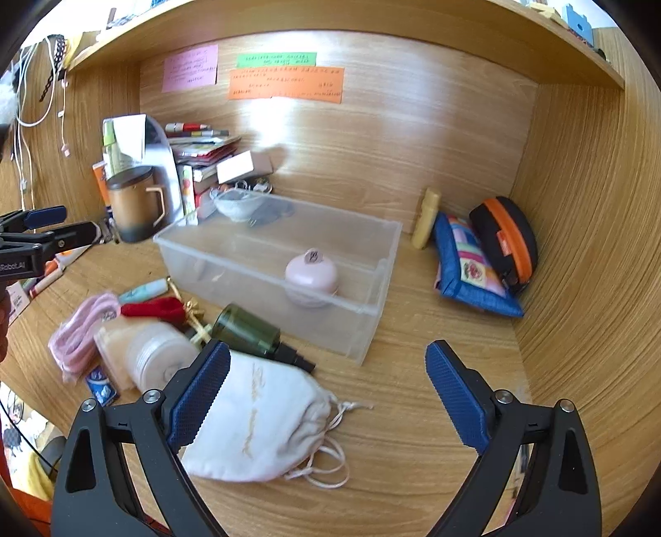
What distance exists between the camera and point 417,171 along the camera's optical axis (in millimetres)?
383

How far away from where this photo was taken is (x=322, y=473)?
15.2cm

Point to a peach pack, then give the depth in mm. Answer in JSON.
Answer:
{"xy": [115, 348], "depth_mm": 146}

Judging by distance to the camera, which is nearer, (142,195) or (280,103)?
(142,195)

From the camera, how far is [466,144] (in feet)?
1.083

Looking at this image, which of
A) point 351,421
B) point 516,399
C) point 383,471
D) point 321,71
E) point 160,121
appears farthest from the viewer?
point 160,121

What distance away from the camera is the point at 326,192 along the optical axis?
0.442 meters

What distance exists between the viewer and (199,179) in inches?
14.12

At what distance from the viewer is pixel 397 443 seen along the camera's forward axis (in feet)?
0.574

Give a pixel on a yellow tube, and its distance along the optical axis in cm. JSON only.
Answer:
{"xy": [425, 223], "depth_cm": 38.1}

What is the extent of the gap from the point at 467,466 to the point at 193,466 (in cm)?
22.3

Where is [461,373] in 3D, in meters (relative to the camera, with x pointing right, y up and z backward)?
(0.049, -0.036, -0.079)

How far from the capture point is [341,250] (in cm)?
35.9

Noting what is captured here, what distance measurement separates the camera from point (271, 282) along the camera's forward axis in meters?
0.211

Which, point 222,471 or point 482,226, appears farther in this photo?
point 482,226

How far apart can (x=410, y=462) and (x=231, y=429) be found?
0.144 m

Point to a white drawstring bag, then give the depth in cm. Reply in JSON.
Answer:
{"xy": [256, 425], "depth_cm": 14.0}

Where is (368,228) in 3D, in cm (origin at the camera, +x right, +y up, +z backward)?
(5.4, 6.0, -32.4)

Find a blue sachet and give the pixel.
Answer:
(101,386)

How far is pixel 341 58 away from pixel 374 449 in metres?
0.496

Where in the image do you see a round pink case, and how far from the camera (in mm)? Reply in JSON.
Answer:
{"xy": [312, 275], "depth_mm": 271}

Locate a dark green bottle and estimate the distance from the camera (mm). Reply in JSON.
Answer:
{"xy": [248, 330], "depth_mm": 207}

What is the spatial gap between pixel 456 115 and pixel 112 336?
0.510 meters
